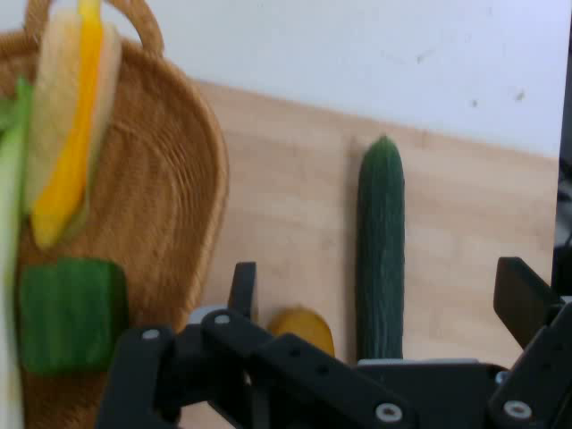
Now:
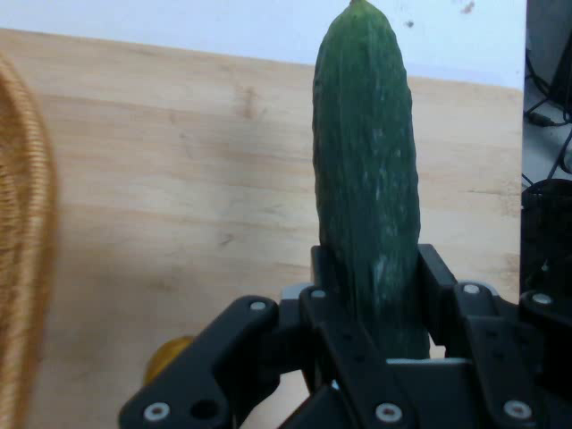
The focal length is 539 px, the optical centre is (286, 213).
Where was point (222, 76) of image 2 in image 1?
[331, 125]
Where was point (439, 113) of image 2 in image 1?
[494, 169]
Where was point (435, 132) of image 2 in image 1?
[490, 183]
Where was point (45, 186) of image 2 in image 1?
[223, 187]
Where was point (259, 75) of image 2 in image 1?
[359, 127]
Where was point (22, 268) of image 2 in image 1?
[208, 238]
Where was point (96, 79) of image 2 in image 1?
[240, 118]
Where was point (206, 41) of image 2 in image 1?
[321, 98]
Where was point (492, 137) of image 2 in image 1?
[533, 192]
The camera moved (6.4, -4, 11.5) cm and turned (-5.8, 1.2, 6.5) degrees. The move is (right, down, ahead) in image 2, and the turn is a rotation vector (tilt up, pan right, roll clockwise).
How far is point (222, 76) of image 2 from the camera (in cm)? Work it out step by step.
Same point in image 1: (331, 125)
Lens distortion: small
With the camera's turn undone = (331, 125) rotated by (5.8, -1.2, -6.5) degrees = (307, 64)
Disparity in x = 307 - 222 = 85 px
Pixels from centre = 307 - 286 = 21 px
Depth = (focal length * move right - pixels from centre * move ahead) / disparity = (539 * 6.4 - 21 * 11.5) / 85 = (3449.6 - 241.5) / 85 = 3208.1 / 85 = 37.7 cm
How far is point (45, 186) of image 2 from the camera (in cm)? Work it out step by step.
Same point in image 1: (223, 187)
Lens distortion: small
With the camera's turn undone = (223, 187) rotated by (5.8, -1.2, -6.5) degrees = (205, 140)
Disparity in x = 205 - 45 = 160 px
Pixels from centre = 205 - 286 = -81 px
Depth = (focal length * move right - pixels from centre * move ahead) / disparity = (539 * 6.4 - (-81) * 11.5) / 160 = (3449.6 - (-931.5)) / 160 = 4381.1 / 160 = 27.4 cm
